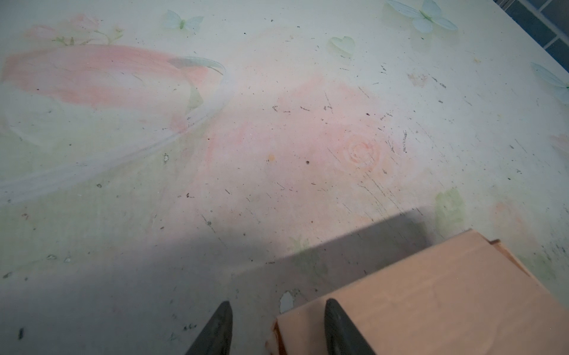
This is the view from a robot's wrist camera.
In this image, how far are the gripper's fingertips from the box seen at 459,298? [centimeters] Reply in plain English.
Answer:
I estimate 10.5 cm.
